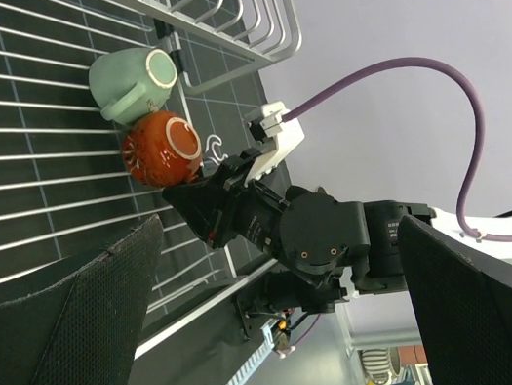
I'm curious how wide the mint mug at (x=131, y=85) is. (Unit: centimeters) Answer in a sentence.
The mint mug at (x=131, y=85) is roughly 9.1 centimeters across.
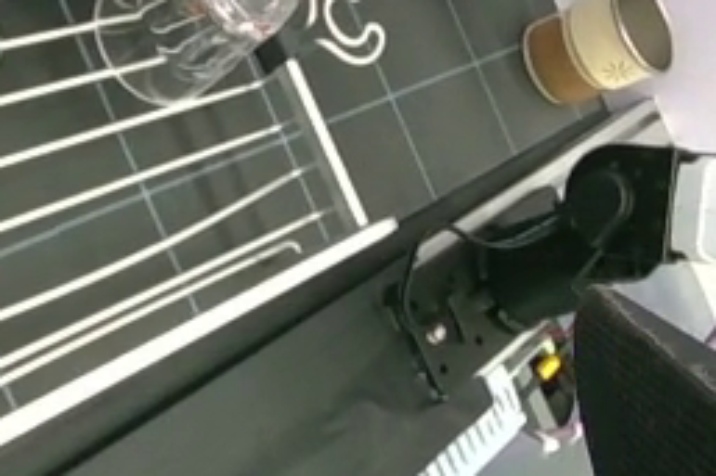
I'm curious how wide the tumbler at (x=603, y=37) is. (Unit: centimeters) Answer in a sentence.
The tumbler at (x=603, y=37) is roughly 7.0 centimeters across.
